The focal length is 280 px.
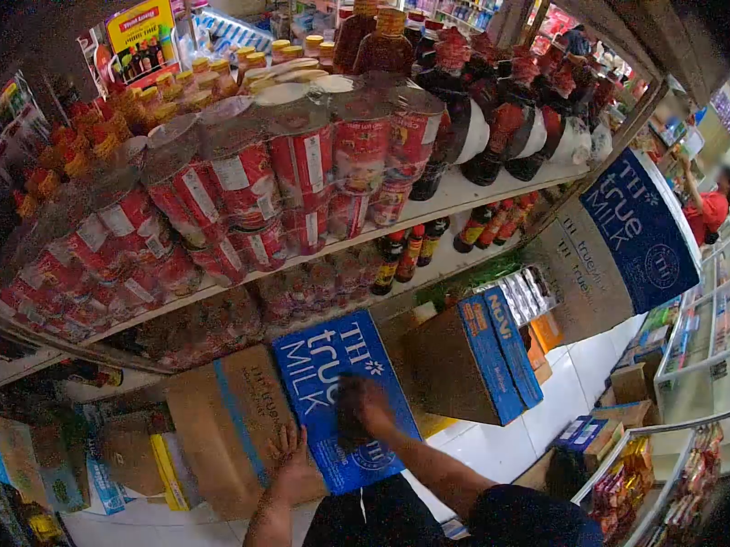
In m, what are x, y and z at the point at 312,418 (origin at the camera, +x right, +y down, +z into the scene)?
(-0.116, 0.329, 0.570)

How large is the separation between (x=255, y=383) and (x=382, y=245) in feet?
1.389

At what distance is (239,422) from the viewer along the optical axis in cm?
52.5

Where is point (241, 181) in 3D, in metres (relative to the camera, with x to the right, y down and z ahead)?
(-0.093, -0.071, 0.192)

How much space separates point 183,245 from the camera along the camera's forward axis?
0.756ft

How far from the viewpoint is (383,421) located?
0.594m

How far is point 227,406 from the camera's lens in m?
0.536

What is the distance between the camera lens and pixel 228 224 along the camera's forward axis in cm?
22.6

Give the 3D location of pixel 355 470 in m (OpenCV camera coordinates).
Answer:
(-0.016, 0.450, 0.525)

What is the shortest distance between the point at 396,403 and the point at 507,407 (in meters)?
0.267

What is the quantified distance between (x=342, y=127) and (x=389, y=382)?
1.936 feet

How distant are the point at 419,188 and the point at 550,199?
0.637 metres

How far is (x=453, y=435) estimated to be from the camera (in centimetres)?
107.5

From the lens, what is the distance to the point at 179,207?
18.4 centimetres

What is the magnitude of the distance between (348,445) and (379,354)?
0.235 meters

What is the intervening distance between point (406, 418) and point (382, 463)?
12.8 cm

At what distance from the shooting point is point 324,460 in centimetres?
52.8

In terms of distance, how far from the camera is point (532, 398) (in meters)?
0.471

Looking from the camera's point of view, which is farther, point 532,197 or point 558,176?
point 532,197
